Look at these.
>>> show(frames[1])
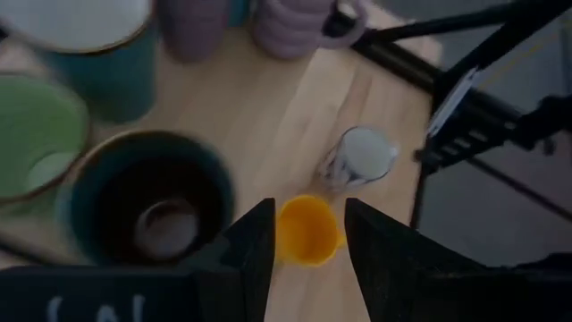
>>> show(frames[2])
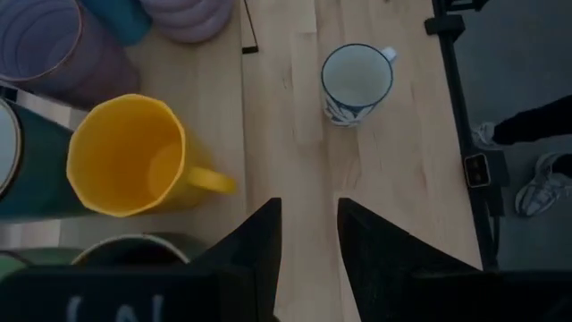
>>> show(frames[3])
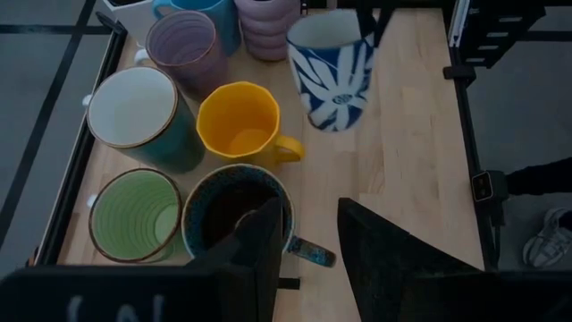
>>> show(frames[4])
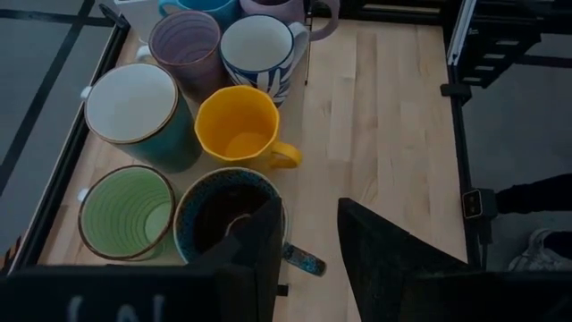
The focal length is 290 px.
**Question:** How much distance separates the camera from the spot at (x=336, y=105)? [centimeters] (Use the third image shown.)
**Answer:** 30.1

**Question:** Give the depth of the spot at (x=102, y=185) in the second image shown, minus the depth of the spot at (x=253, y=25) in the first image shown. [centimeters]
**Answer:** -14.2

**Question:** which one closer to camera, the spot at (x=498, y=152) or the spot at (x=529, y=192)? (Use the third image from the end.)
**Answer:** spot at (x=498, y=152)

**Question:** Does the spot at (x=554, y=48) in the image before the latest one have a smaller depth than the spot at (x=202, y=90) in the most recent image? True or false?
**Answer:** false

